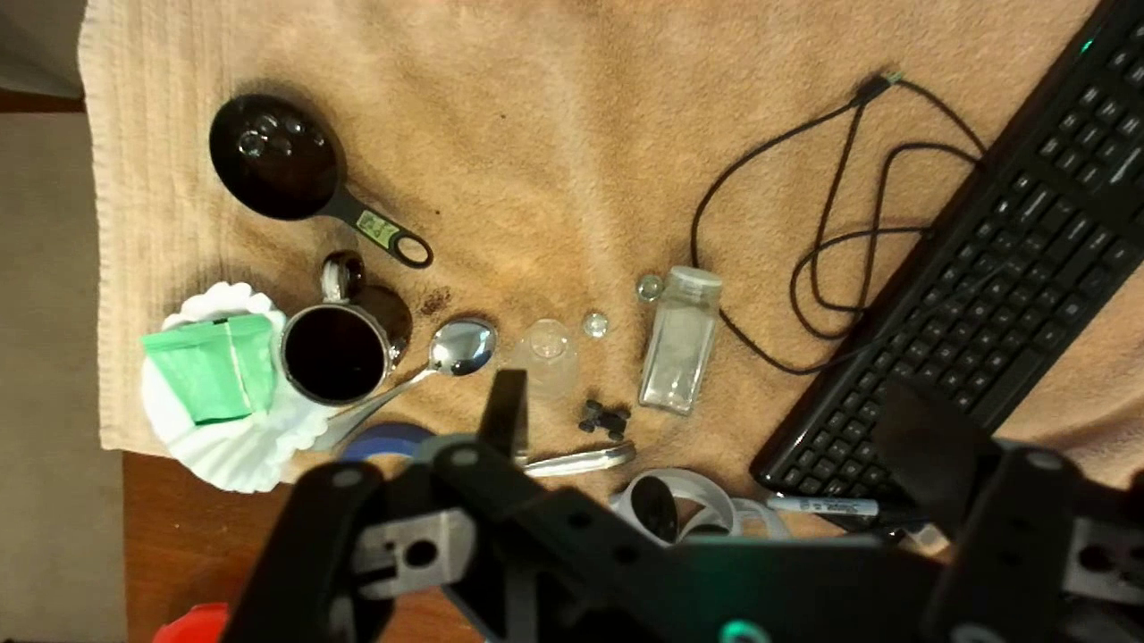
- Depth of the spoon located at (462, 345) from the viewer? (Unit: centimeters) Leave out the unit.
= 50.6
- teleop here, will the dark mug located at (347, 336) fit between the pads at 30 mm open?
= No
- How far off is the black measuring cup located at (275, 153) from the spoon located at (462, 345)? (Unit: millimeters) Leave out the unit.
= 196
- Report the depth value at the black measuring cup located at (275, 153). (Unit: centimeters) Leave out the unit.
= 48.1
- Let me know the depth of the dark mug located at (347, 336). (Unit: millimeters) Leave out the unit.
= 457
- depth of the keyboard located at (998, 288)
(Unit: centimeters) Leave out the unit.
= 47.3
